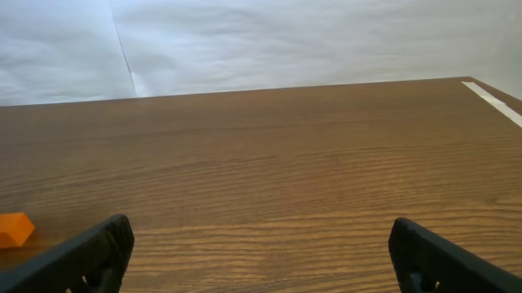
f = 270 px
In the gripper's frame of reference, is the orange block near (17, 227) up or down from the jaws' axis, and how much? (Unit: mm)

down by 137

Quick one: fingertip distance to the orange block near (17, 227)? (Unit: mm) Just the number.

327

